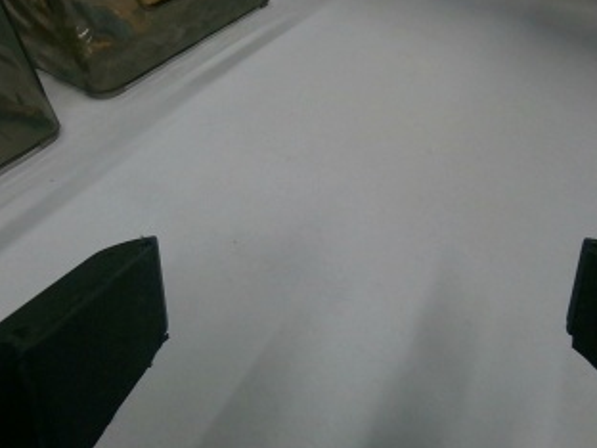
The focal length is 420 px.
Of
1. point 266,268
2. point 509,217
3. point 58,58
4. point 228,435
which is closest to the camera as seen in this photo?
point 228,435

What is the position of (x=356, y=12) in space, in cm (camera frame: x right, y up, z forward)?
(4.2, 15.0, 29.0)

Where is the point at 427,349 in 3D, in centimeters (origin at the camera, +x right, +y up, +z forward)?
(4.2, -4.1, 13.3)

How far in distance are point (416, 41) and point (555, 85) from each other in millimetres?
92

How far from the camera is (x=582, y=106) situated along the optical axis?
0.234m

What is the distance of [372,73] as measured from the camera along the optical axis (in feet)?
0.785

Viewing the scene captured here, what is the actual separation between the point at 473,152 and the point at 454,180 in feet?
0.086

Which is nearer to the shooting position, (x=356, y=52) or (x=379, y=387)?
(x=379, y=387)

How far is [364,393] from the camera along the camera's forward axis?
0.405ft

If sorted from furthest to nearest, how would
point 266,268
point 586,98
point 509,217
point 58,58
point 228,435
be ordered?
point 586,98 > point 58,58 > point 509,217 > point 266,268 > point 228,435

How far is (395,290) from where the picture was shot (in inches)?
5.79

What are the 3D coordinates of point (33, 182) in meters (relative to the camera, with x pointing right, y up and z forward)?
(-0.104, 0.016, 0.169)

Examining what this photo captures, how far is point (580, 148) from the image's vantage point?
20.8 cm

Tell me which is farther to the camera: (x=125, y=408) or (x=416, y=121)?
(x=416, y=121)

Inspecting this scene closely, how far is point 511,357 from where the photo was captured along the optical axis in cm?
13.3

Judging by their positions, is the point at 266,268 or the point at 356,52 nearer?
the point at 266,268

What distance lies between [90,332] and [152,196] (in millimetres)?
107

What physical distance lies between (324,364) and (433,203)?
0.086 metres

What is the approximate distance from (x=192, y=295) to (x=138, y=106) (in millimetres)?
111

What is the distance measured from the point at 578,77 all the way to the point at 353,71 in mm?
152

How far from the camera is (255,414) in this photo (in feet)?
0.389

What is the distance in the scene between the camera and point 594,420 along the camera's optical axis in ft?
0.396

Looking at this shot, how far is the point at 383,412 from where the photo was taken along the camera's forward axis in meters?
0.120
